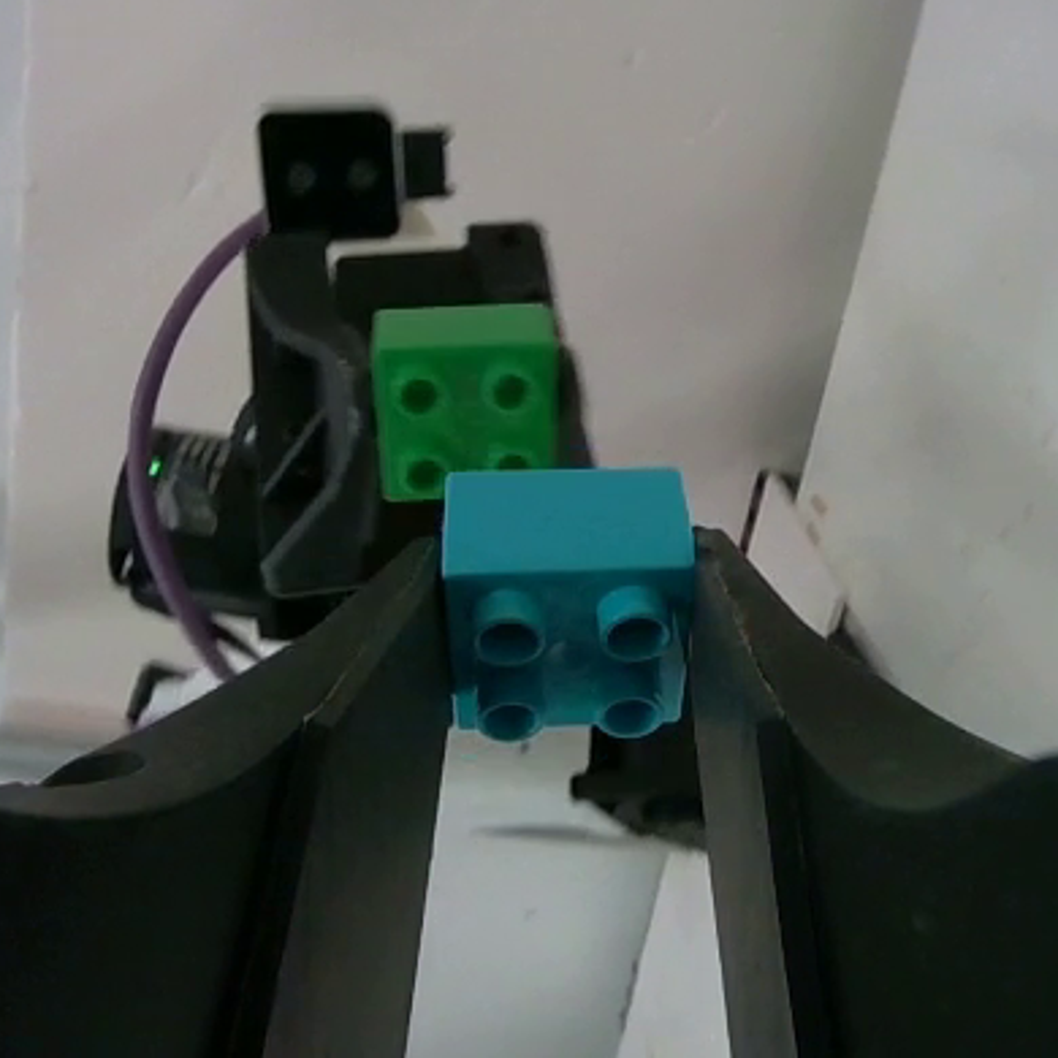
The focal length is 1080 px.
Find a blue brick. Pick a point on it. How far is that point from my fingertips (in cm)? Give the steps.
Where the fingertips would meet: at (575, 553), depth ≈ 14.9 cm
Blue brick: at (568, 600), depth ≈ 13.1 cm
Ahead = object depth - fingertip depth = 13.1 - 14.9 = -1.8 cm
Right of the fingertips ≈ 0.0 cm
Down from the fingertips ≈ 0.3 cm
Distance = √(ahead² + right² + down²) = √((-1.8)² + 0.0² + 0.3²) = 1.8 cm
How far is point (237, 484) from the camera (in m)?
0.349
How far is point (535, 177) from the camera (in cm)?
73.3
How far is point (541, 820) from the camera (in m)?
0.931
